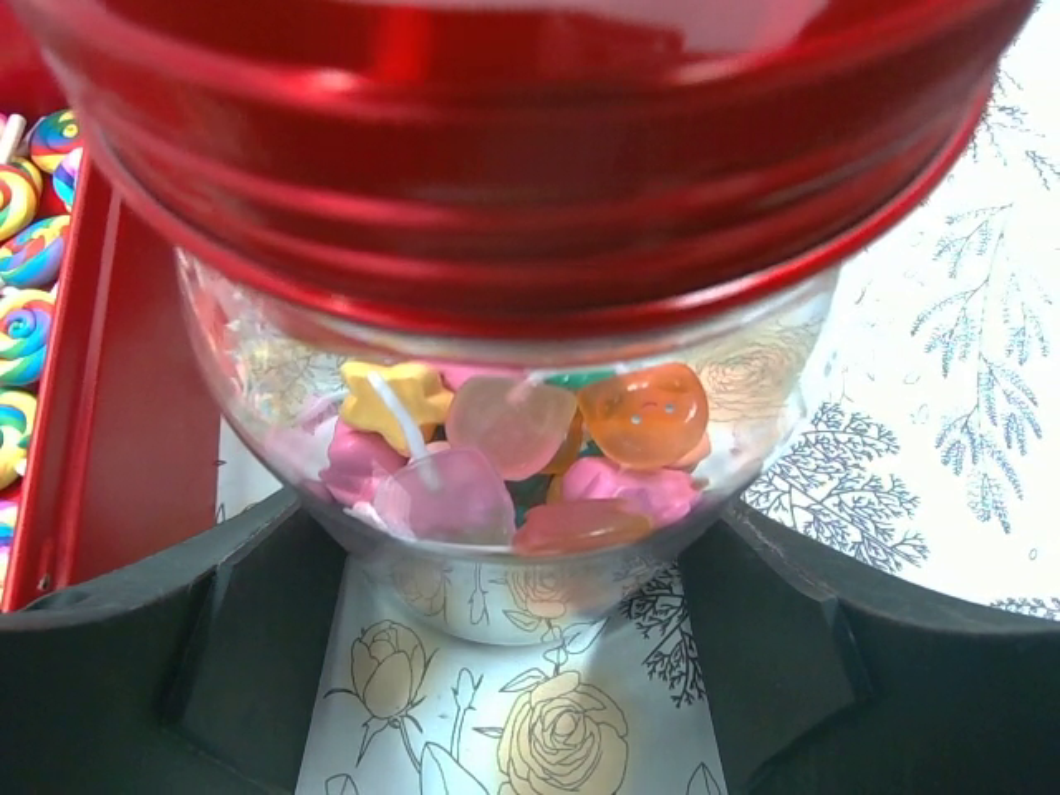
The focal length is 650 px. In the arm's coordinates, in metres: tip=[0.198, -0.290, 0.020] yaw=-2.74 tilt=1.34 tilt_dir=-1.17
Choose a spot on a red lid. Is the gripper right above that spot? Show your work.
Red lid: pixel (457, 166)
Where the gripper would land: (510, 489)
Offset right in the picture ~ -0.006 m
Offset up in the picture ~ -0.018 m, after correcting for the viewing angle (in raw pixels, the point is above the landing spot)
Picture right, in the arm's axes = (cos(yaw), sin(yaw)) = (cos(-2.74), sin(-2.74)) = (-0.920, -0.391)
Picture up, in the arm's axes = (-sin(yaw), cos(yaw)) = (0.391, -0.920)
Move = offset right * picture right + offset up * picture up = -0.006 * (-0.920, -0.391) + (-0.018) * (0.391, -0.920) = (-0.002, 0.019) m
New position = tip + move = (0.198, -0.290) + (-0.002, 0.019) = (0.196, -0.271) m
Distance to move = sqrt((-0.002)**2 + 0.019**2) = 0.019 m
Lined up (within 0.02 m)? 0.019 < 0.02, so yes
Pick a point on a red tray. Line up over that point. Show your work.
Red tray: pixel (120, 484)
Where the gripper would land: (510, 489)
Offset right in the picture ~ -0.068 m
Offset up in the picture ~ -0.014 m
Picture right, in the arm's axes = (cos(yaw), sin(yaw)) = (cos(-2.74), sin(-2.74)) = (-0.920, -0.391)
Picture up, in the arm's axes = (-sin(yaw), cos(yaw)) = (0.391, -0.920)
Move = offset right * picture right + offset up * picture up = -0.068 * (-0.920, -0.391) + (-0.014) * (0.391, -0.920) = (0.057, 0.039) m
New position = tip + move = (0.198, -0.290) + (0.057, 0.039) = (0.255, -0.251) m
Distance to move = sqrt(0.057**2 + 0.039**2) = 0.069 m
Already lined up (within 0.02 m)? 0.069 >= 0.02, so no
